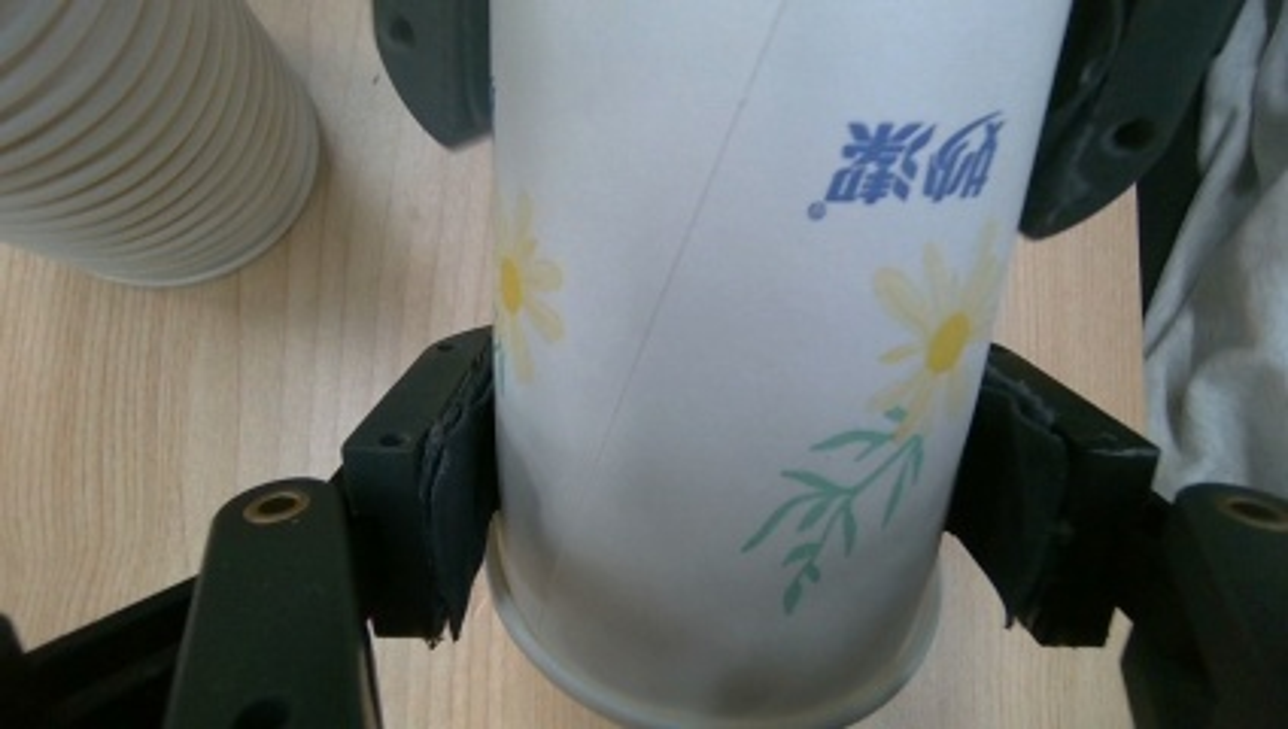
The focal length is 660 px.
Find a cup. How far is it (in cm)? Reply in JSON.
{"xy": [730, 378], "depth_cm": 5.2}
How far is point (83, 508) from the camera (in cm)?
15.3
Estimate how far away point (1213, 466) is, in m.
0.189
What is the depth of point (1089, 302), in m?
0.191
